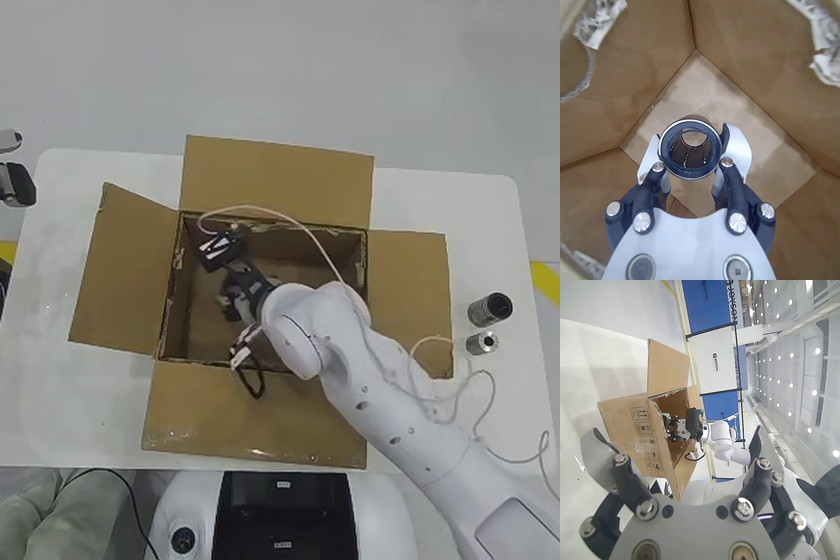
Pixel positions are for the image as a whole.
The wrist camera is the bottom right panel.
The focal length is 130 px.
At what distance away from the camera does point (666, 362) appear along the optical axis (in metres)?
0.327

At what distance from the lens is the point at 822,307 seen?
337.0 cm

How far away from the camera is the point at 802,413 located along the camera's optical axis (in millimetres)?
5319

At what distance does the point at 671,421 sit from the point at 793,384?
6.848 metres

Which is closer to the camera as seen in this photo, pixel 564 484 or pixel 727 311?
pixel 564 484

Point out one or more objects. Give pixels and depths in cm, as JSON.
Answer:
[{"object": "box", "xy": [640, 418], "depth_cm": 30.7}]

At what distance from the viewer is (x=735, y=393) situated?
3.185 m

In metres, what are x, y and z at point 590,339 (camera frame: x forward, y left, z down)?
(0.311, 0.292, -0.216)

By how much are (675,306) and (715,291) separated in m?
0.870

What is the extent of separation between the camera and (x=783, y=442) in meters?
6.212

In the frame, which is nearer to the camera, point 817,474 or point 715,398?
point 715,398

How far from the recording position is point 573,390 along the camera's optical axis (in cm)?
27.0

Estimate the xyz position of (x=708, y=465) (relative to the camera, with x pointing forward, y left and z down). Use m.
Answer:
(4.003, -0.289, 1.433)

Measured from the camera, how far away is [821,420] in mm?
4517

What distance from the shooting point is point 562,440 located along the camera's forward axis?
0.240 meters

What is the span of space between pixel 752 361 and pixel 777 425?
3.776 metres

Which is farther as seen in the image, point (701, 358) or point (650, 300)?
point (701, 358)

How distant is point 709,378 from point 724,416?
106.9cm
